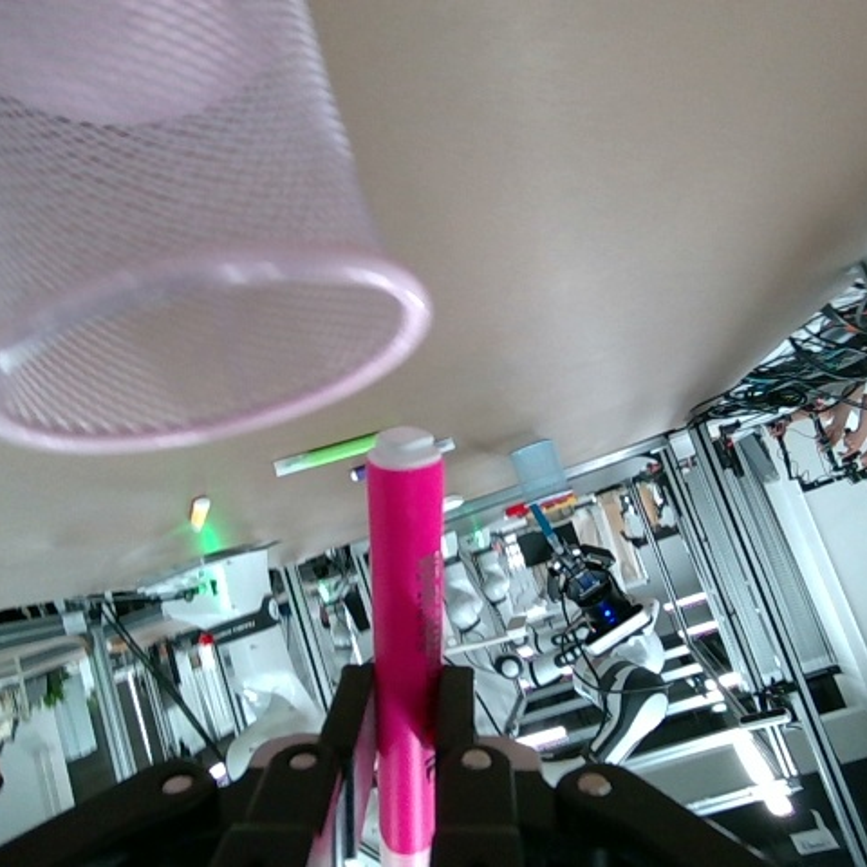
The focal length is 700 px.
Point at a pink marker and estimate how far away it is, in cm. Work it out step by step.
Position in the image: (405, 468)
Edges: (374, 647), (441, 647)
Size in pixels = 441 - 374 = 67 px
Physical size ≈ 1.4 cm
Distance from the camera = focal length × physical size / size in pixels = 700 × 1.4 / 67 = 14.6 cm
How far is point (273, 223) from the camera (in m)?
0.118
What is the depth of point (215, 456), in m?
0.591
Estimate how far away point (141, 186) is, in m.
0.113
